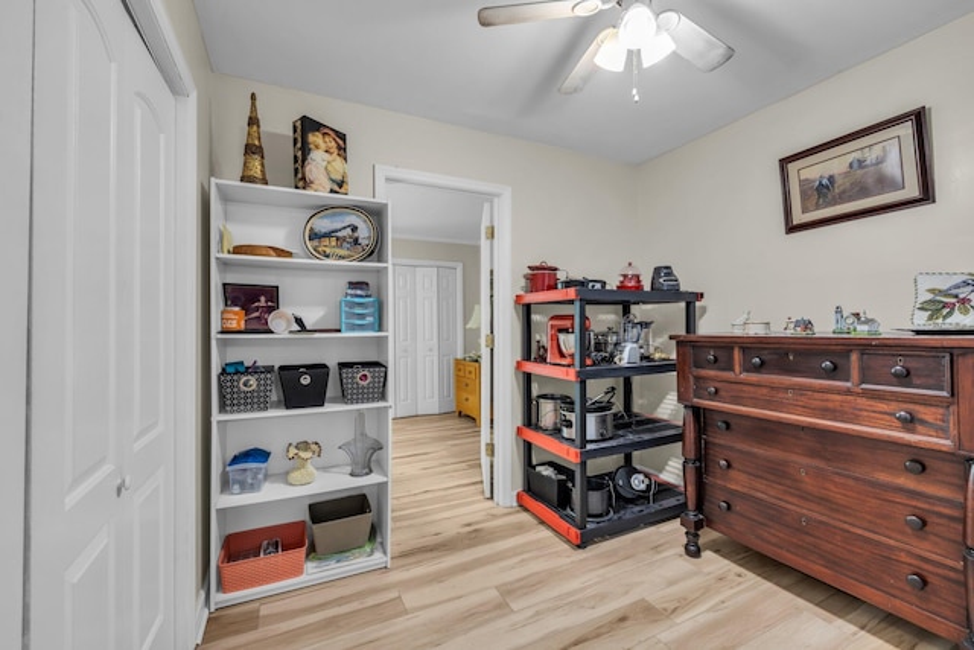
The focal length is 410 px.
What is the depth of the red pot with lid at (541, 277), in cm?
267.4
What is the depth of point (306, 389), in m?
1.958
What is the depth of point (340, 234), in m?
2.133
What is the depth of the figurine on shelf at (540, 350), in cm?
279.3
